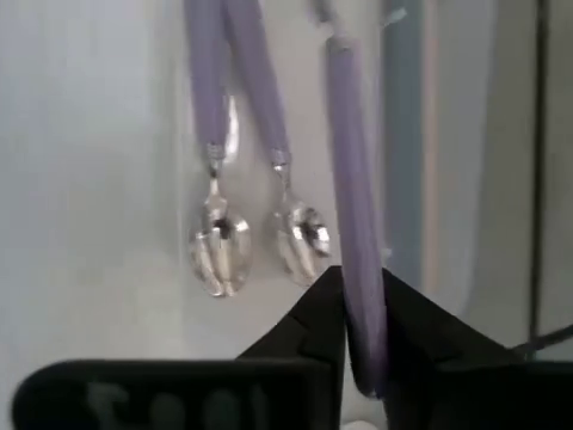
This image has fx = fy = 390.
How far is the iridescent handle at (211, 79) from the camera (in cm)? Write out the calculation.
True size ~ 1.7 cm
Edges: (191, 81), (223, 79)
Size in the image = sqrt((223 - 191)**2 + (81 - 79)**2) = 32 px
Depth = focal length * true size / size in the image = 390 * 1.7 / 32 = 20.7 cm
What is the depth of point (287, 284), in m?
0.24
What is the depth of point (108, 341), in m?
0.20
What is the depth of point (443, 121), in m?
0.27
